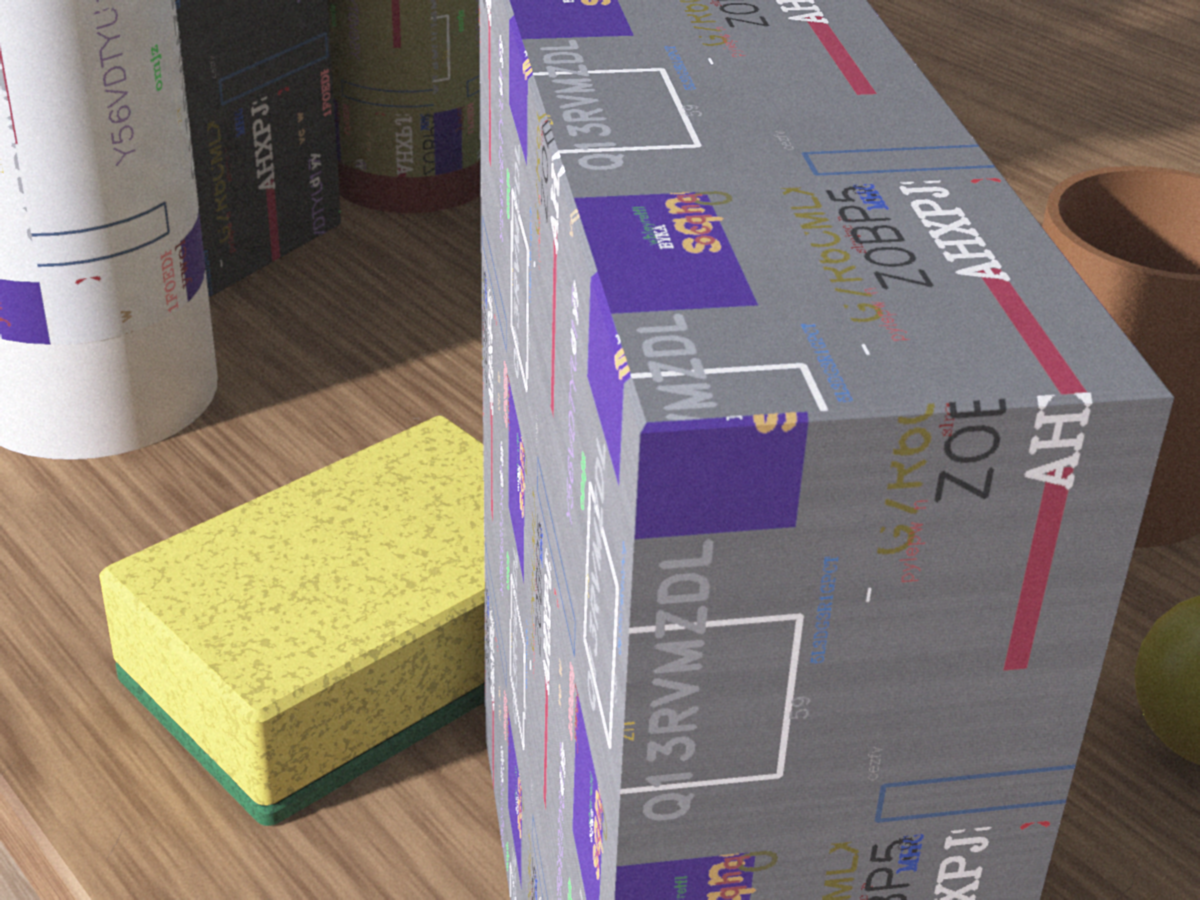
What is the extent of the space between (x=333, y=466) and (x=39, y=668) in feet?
0.296

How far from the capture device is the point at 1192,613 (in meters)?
0.414

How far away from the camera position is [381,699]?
1.335 ft

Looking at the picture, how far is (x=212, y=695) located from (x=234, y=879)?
0.041 metres

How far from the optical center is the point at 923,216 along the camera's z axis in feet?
0.726

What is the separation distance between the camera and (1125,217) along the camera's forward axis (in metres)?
0.507

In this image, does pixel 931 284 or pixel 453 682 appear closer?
pixel 931 284

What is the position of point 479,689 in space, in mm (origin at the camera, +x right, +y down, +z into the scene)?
(-30, 60, 433)

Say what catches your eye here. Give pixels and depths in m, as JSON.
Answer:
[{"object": "sponge", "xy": [315, 620], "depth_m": 0.407}]

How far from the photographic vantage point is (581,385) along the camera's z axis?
0.726ft

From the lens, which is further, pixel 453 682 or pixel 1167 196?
pixel 1167 196

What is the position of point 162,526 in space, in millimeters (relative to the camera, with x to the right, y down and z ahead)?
(-124, 22, 492)

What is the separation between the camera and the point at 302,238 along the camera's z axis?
0.625m

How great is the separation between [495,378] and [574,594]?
0.102 meters

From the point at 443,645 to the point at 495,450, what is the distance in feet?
0.272

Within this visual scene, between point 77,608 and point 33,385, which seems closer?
point 77,608

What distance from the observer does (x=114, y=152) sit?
469mm

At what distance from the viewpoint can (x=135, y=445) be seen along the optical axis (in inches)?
20.49
